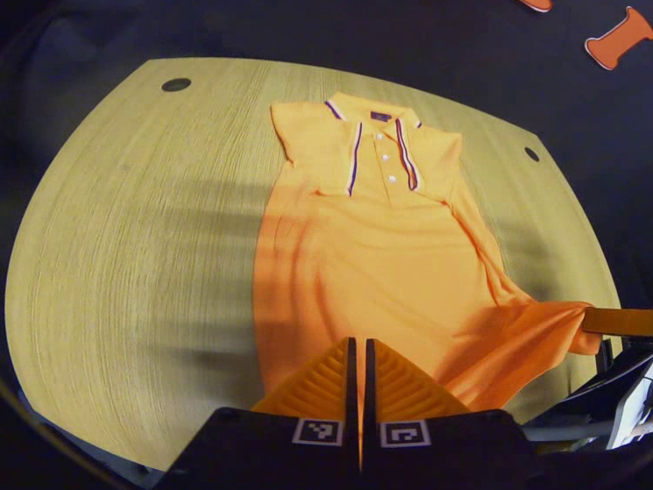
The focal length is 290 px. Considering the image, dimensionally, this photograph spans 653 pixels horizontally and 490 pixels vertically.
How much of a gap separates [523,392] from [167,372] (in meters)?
0.401

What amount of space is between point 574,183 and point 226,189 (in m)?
0.927

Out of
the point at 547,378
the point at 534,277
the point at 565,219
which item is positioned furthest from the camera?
the point at 565,219

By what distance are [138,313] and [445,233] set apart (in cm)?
37.6

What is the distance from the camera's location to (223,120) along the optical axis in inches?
14.60

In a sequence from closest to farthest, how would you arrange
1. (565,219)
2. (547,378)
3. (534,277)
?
(547,378) < (534,277) < (565,219)

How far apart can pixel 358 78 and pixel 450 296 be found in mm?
551

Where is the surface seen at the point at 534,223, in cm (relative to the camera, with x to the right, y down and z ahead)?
(37.5, -4.0, 40.6)

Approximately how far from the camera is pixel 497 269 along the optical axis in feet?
1.044

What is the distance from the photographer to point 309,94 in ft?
1.475

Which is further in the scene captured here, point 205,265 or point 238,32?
point 238,32

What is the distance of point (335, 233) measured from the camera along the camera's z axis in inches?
12.30

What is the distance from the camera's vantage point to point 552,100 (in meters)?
0.453

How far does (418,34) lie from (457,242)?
50.3 cm

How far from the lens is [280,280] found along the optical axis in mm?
273

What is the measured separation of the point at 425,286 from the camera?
300mm

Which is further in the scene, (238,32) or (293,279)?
(238,32)

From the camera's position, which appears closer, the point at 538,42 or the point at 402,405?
the point at 402,405

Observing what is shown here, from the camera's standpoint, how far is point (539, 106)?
0.501 m

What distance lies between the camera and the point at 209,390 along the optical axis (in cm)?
20.7

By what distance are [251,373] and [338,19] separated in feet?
2.140

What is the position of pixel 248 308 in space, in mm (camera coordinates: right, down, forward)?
(-75, 69, 254)

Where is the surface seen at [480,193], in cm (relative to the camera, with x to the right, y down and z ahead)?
(25.5, -9.6, 40.8)
